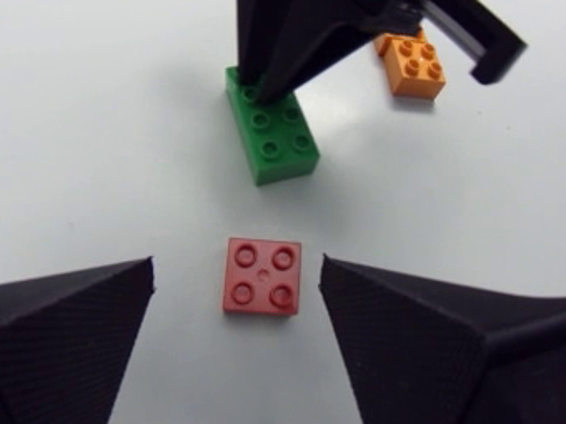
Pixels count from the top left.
pixel (50, 103) camera distance ... 7 in.
pixel (310, 153) to pixel (12, 103) straight line ... 7 in.
pixel (278, 155) depth value ... 7 in.
